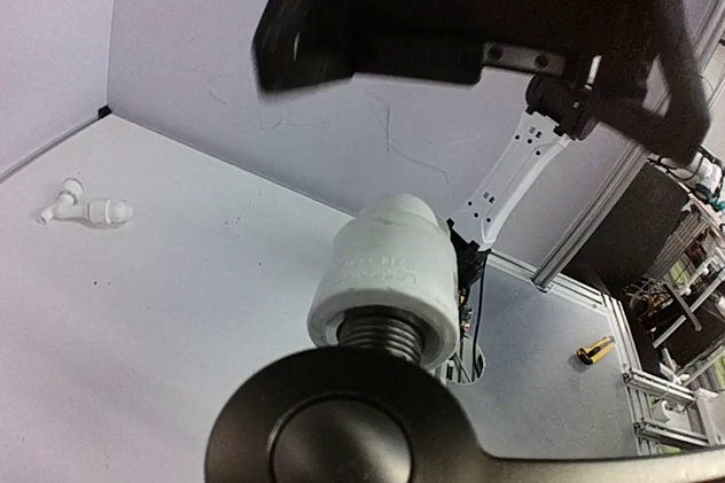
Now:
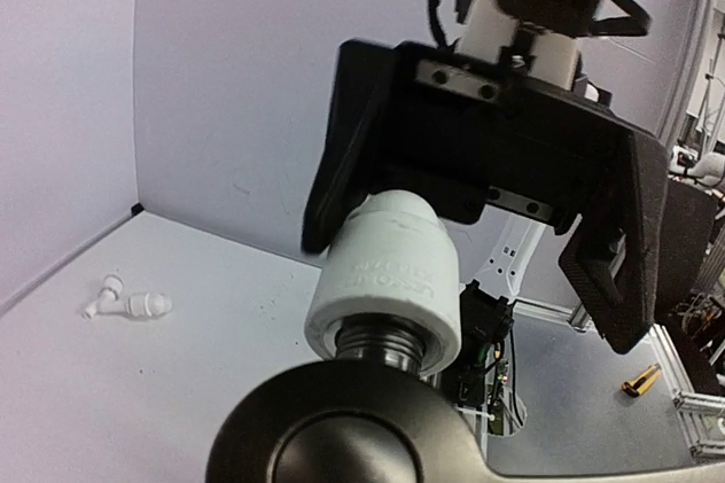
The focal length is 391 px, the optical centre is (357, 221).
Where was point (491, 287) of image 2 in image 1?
[465, 230]
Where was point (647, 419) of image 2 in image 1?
[597, 388]
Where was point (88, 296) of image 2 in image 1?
[45, 199]
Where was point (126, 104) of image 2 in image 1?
[107, 0]
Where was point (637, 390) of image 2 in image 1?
[591, 358]
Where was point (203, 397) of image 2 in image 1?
[159, 314]
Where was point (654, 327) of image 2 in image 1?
[611, 300]
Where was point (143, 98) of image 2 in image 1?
out of view
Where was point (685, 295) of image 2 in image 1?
[638, 278]
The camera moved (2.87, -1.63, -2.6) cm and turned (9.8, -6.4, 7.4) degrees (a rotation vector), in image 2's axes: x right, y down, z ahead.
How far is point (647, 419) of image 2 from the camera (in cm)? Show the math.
Same point in image 1: (597, 388)
Lens distortion: too large to triangulate
Estimated depth ≈ 49.8 cm
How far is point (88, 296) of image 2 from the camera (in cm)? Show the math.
Same point in image 1: (45, 199)
Lens distortion: too large to triangulate
Estimated depth ≈ 57.3 cm
